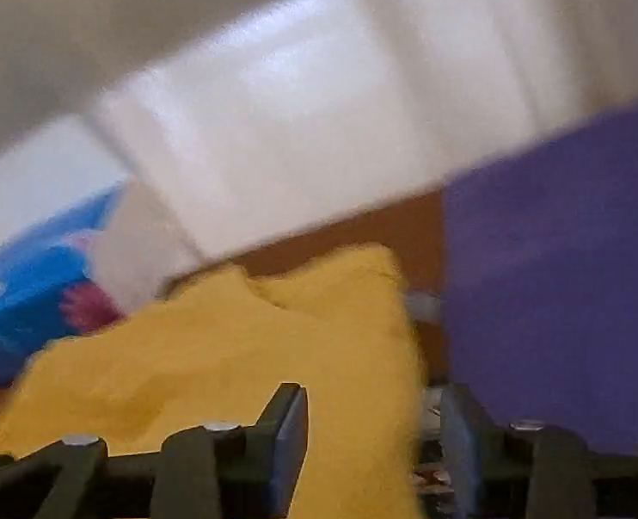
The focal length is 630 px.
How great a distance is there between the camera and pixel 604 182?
0.872 ft

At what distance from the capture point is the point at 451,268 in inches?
10.82

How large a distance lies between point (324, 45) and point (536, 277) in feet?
0.53

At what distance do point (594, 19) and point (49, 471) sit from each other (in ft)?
1.01

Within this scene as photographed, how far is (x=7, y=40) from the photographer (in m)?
0.32

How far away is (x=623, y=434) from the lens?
0.18 meters

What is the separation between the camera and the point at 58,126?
0.36 meters

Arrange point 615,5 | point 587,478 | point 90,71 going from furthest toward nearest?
point 90,71 → point 615,5 → point 587,478

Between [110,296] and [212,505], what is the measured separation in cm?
28.9

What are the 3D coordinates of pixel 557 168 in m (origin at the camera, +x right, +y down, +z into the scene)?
(0.113, -0.043, 0.289)

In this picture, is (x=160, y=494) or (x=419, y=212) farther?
(x=419, y=212)

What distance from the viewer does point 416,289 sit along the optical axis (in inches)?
11.08

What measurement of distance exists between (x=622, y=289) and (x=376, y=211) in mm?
163

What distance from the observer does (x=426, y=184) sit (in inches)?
14.31

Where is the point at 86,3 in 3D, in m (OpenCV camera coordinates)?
(-0.125, -0.134, 0.306)

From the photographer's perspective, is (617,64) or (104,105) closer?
(617,64)

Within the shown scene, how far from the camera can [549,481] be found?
76 mm

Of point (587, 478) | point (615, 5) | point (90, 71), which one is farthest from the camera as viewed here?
point (90, 71)

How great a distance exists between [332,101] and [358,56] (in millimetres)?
31

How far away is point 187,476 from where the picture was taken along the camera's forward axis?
0.270 ft

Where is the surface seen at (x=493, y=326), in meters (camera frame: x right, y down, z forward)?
(0.066, 0.026, 0.238)

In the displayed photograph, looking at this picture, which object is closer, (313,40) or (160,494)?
(160,494)

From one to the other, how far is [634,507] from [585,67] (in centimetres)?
27.8
